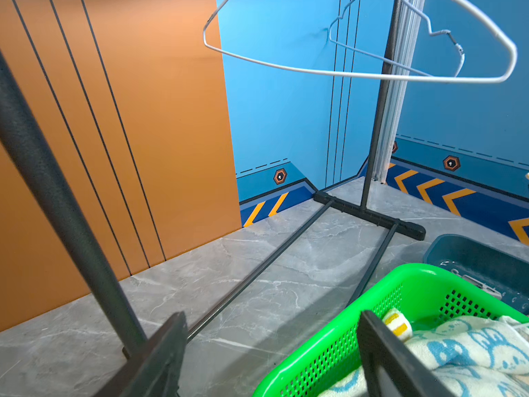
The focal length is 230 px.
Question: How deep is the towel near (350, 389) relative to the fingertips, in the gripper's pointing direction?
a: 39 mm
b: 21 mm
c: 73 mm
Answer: c

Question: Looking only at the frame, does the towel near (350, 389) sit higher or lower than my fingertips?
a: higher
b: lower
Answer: b

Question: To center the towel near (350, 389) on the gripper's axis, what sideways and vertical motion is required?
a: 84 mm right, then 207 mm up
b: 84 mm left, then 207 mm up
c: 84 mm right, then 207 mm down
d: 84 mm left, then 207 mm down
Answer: c

